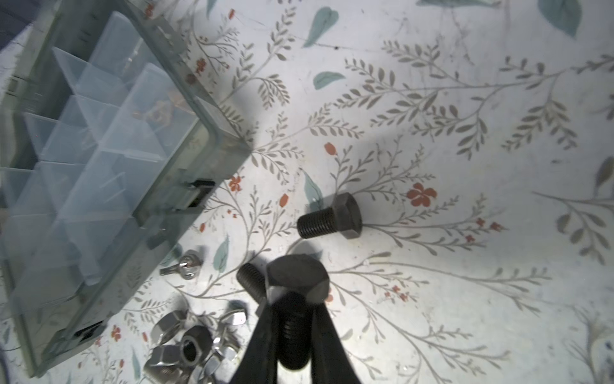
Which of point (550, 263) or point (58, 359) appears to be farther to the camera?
point (58, 359)

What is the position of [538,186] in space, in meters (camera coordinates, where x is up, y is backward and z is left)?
(0.001, -0.112, -0.125)

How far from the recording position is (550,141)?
0.110 meters

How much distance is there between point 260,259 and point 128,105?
0.455 feet

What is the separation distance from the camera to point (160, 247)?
184mm

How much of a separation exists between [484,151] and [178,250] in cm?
24.7

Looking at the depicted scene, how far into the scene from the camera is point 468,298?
121mm

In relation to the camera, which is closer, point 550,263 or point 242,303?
point 550,263

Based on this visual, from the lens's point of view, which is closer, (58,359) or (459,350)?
(459,350)

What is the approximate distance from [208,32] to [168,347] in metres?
0.264

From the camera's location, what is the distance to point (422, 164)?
0.132 metres

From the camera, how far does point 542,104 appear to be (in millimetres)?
112

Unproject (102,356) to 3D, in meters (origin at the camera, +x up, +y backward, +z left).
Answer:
(-0.178, -0.244, 0.221)

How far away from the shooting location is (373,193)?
14.2 centimetres

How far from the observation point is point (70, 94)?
21.7 cm

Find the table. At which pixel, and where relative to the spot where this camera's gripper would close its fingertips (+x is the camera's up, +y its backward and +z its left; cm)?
(465, 266), offset (0.9, -2.7, -9.5)

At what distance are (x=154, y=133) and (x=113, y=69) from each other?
6.2 centimetres

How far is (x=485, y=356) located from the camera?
0.383ft

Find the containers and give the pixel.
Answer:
(213,132)
